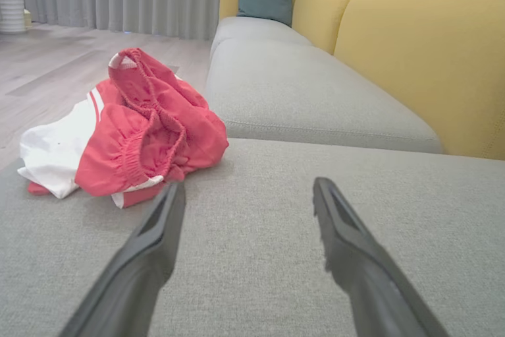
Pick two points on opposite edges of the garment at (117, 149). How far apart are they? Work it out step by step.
Real size ~ 19.2 cm
Edge pixels: (61, 198), (191, 87)
Size in the image = sqrt((191 - 61)**2 + (198 - 87)**2) = 171 px
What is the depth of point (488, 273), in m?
0.280
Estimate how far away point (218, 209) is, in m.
0.324
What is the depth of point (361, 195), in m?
0.368
